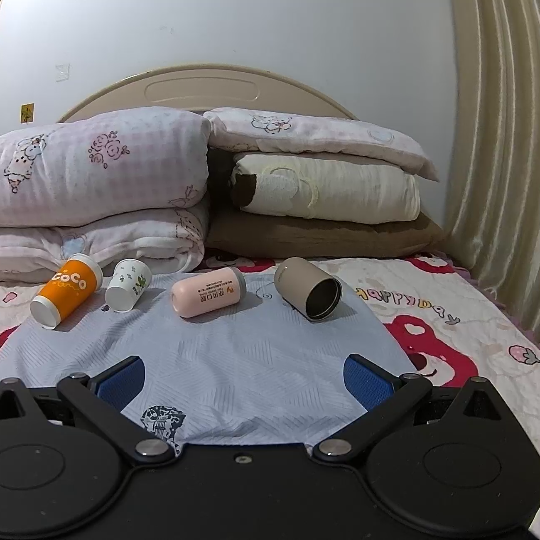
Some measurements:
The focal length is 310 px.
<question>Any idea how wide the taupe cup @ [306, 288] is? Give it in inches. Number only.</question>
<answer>3.1</answer>
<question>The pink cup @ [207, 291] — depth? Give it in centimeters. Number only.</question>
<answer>48.4</answer>
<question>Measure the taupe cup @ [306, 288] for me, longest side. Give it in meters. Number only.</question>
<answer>0.123</answer>
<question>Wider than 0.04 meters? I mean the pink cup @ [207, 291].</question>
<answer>Yes.</answer>
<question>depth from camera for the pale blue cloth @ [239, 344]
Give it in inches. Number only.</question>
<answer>17.5</answer>
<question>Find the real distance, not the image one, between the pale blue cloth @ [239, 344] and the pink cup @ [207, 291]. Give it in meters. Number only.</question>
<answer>0.098</answer>
